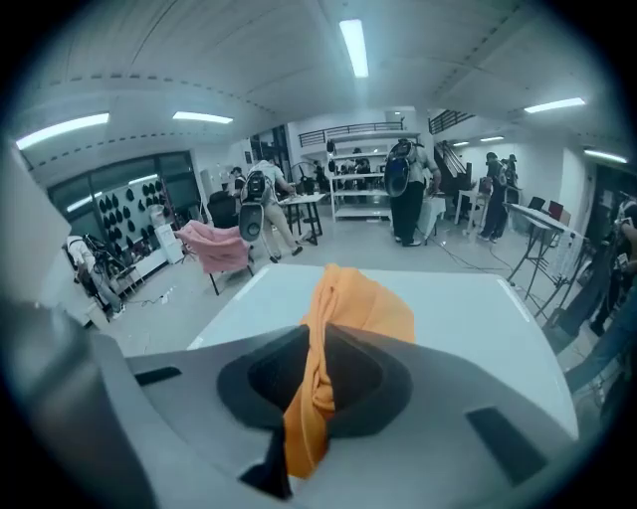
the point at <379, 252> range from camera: 2.0 m
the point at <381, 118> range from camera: 6.1 m
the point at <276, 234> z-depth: 3.1 m
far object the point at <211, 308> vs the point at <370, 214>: the point at <370, 214>
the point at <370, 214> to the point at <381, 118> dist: 7.4 m
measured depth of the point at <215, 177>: 3.2 m
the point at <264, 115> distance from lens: 2.7 m
